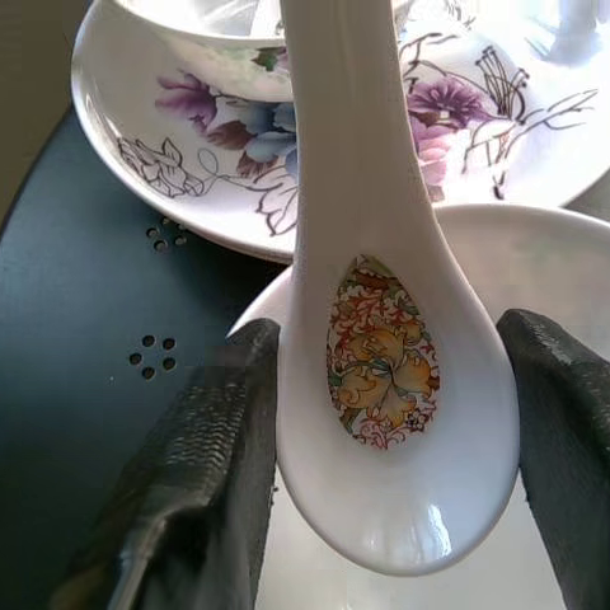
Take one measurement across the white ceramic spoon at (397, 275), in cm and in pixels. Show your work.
True size ≈ 9.1 cm
Edges: (397, 66), (397, 573)
Size in pixels = 573 - 66 = 507 px
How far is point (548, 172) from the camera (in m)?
0.186
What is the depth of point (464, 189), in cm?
18.9
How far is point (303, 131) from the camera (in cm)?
8.4
